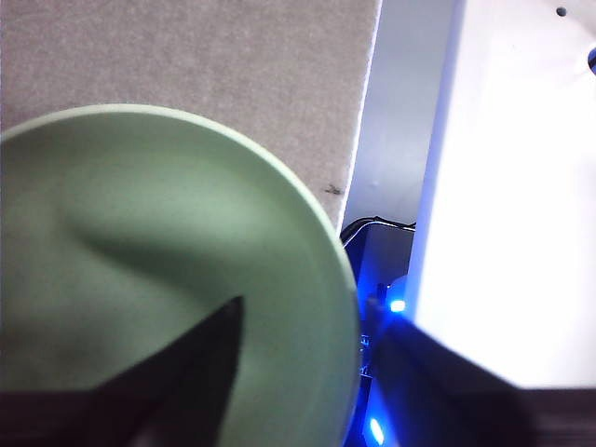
1. Tell me whether the green bowl at (x=141, y=214) is left or right of the end effector.
left
2. Distance of the green bowl at (x=141, y=214) from the lens (cm)? Just the number.
18.1
3. What up/down adjustment of the end effector, in its own frame, centers it on the green bowl at (x=141, y=214) (cm)?
up by 1.2
